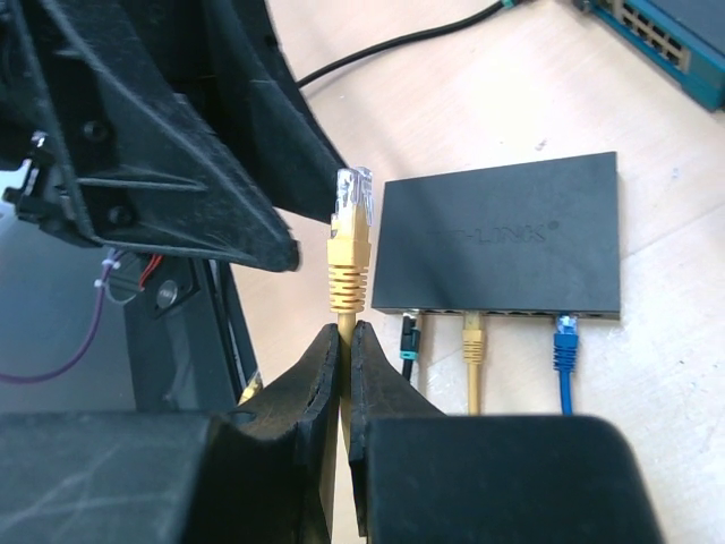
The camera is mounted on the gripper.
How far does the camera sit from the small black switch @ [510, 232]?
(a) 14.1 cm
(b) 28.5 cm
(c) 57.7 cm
(b)
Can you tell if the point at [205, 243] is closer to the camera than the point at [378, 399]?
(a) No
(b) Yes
(a)
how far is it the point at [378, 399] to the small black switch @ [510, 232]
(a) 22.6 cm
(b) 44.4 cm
(a)
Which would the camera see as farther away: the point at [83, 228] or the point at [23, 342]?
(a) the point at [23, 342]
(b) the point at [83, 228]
(a)
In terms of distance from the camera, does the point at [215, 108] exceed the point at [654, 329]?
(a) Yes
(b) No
(b)
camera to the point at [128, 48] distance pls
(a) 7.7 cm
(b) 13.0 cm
(b)
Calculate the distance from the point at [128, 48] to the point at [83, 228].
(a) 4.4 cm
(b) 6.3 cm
(b)
